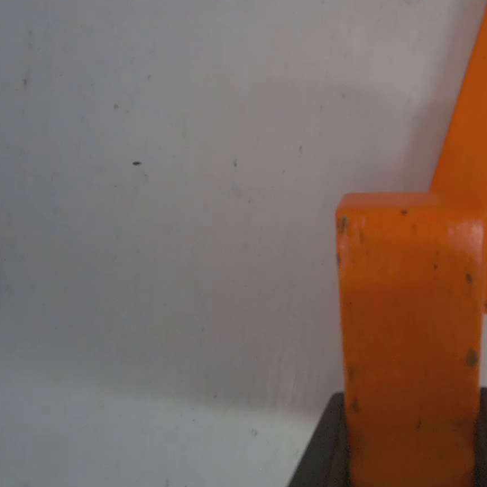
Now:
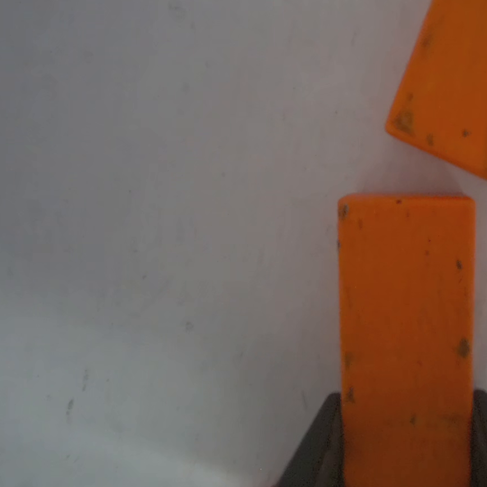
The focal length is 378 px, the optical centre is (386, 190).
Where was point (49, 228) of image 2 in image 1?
[140, 360]
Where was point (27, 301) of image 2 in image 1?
[121, 421]
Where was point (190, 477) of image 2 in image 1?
out of view
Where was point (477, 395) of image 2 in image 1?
on the gripper
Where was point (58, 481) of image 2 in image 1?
out of view
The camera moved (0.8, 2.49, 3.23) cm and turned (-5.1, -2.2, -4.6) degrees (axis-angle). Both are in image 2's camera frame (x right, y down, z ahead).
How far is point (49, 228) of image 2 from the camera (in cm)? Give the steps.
In image 1: (140, 360)
Lens distortion: small, but non-square pixels can throw off triangulation
Depth: about 9.7 cm
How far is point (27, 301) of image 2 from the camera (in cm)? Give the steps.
In image 1: (121, 421)
Lens distortion: small, but non-square pixels can throw off triangulation
Depth: about 9.9 cm
